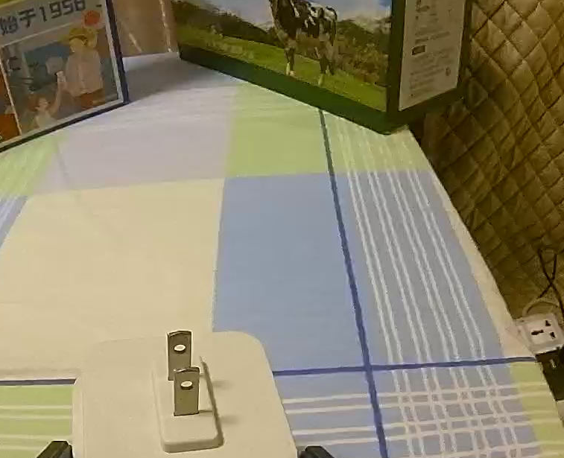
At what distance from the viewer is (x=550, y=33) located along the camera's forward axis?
554 mm

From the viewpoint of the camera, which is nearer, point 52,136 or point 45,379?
point 45,379

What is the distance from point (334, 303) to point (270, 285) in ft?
0.121

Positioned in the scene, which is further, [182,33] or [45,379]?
[182,33]

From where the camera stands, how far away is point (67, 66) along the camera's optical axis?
1.465 feet

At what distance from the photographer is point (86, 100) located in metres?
0.474

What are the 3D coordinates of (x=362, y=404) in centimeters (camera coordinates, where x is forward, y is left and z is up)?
(24.2, -3.8, -7.7)

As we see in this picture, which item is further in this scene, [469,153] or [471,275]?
[469,153]

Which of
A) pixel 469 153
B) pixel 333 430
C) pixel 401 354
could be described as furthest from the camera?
pixel 469 153

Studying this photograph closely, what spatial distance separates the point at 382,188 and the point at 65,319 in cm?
22.5

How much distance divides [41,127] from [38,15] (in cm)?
10.4

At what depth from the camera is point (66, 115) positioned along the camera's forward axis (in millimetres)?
468

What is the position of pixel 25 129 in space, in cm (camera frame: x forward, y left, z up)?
(44.9, 21.9, 9.4)

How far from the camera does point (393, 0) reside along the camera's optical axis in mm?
375

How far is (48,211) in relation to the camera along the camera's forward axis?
1.204 ft

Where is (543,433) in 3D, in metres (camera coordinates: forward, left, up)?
(0.226, -0.125, -0.088)

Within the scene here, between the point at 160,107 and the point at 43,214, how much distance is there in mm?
172

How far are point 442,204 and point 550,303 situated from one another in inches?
17.13

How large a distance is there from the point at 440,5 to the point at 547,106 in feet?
0.889

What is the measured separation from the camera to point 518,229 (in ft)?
2.257

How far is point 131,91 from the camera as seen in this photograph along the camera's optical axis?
0.527 m

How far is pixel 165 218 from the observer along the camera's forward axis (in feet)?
1.168

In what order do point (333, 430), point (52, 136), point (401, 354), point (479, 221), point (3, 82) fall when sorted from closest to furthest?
point (333, 430) → point (401, 354) → point (3, 82) → point (52, 136) → point (479, 221)
